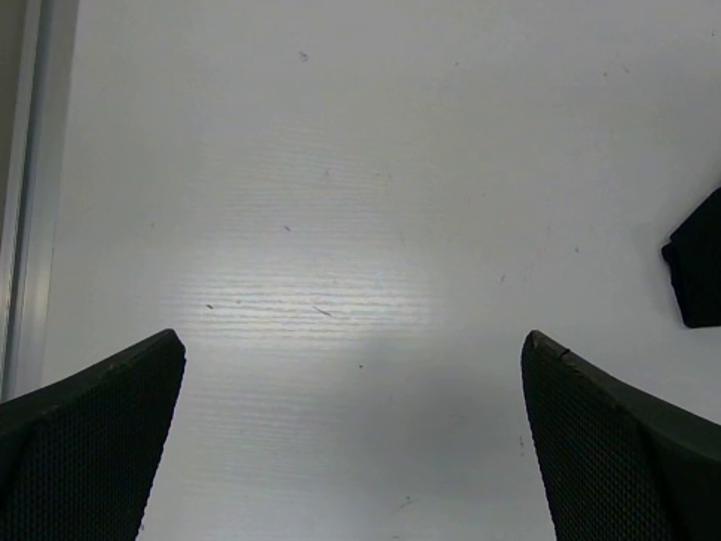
<question>Estimate depth: the point at [304, 202]. In centimeters, please. No need to be exact.</question>
<answer>About 38 centimeters from the camera.</answer>
<question>I need the actual distance from the point at [526, 528] to the point at [454, 5], not the on-screen one. In centimeters, please. No need to be exact.</question>
<answer>That's roughly 34 centimeters.</answer>
<question>What's the camera's distance to the point at [526, 528] in centimeters? No need to be exact.</question>
<answer>The camera is 35 centimeters from the point at [526, 528].</answer>
<question>Estimate how far from the lens the point at [249, 94] is. In centimeters, please. No need to be exact.</question>
<answer>Somewhere near 39 centimeters.</answer>
<question>nearer the camera? the point at [39, 492] or the point at [454, 5]</question>
<answer>That would be the point at [39, 492].</answer>
<question>Check whether the distance from the camera to the point at [396, 192] is below 60 centimeters. Answer yes or no.</question>
<answer>Yes.</answer>
